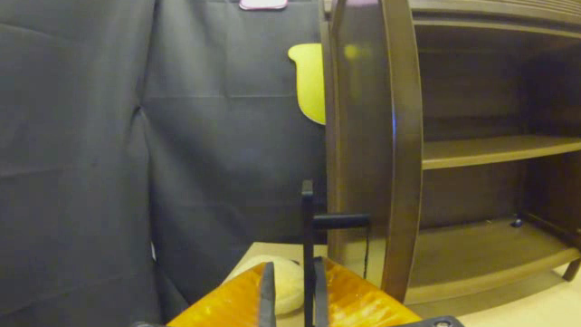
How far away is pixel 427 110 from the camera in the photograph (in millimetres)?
587

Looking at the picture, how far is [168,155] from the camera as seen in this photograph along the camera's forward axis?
936 millimetres

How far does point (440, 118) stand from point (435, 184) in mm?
211

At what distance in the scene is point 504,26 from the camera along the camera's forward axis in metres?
0.323

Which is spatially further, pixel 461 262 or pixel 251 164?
pixel 251 164

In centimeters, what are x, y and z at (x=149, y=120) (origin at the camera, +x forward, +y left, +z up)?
(91.0, 48.9, 15.5)

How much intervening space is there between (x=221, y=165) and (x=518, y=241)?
93.5 centimetres

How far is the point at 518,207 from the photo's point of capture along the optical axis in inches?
26.40

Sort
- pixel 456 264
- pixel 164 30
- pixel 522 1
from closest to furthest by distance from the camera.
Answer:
pixel 522 1 < pixel 456 264 < pixel 164 30

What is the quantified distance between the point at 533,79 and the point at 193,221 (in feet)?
3.854

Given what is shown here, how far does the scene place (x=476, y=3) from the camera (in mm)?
313

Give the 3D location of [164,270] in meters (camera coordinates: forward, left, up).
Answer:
(1.039, 0.504, -0.517)

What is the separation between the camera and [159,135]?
0.920 m

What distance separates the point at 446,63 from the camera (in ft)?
1.797

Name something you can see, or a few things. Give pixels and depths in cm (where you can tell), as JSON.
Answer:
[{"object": "double-door shoe cabinet", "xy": [497, 4], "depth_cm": 30.4}, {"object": "thin black bar handle", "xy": [309, 275]}]

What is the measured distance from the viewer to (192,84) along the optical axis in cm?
89.8

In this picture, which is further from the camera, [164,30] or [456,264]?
[164,30]

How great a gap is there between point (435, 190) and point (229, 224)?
696mm
